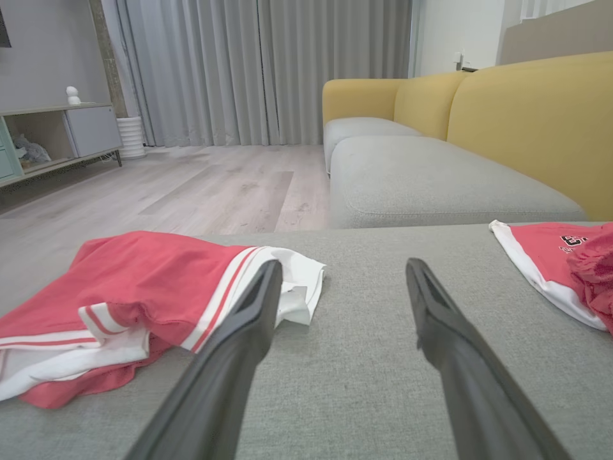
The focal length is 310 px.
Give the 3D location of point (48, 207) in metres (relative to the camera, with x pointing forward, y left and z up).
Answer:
(1.845, 1.420, 0.120)

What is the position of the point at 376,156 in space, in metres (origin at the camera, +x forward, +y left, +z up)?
(1.003, -0.227, 0.237)

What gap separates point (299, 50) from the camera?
3342 mm

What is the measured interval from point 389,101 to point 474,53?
0.858m

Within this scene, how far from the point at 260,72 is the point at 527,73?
299.3 centimetres

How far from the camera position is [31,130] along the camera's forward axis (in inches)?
87.92

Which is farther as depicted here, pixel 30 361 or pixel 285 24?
pixel 285 24

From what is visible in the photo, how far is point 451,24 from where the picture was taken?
2.209 m

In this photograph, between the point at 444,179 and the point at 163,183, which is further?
the point at 163,183

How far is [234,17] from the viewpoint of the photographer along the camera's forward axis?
326.7cm

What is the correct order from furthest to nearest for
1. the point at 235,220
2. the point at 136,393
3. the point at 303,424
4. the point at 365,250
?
the point at 235,220 → the point at 365,250 → the point at 136,393 → the point at 303,424

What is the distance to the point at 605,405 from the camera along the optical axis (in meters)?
0.166

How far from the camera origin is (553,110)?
0.799 m

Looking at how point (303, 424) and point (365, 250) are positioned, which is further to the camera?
point (365, 250)

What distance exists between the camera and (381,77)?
3.399 metres

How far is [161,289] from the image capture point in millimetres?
244

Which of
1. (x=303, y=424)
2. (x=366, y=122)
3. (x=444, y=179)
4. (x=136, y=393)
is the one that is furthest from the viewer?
(x=366, y=122)

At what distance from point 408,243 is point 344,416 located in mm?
250

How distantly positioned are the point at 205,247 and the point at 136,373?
0.125 meters

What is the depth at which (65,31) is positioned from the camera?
8.642ft

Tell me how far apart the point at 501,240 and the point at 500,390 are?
0.380 meters

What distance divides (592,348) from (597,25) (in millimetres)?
1385

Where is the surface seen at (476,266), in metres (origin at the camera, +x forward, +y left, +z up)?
(0.315, -0.182, -0.039)
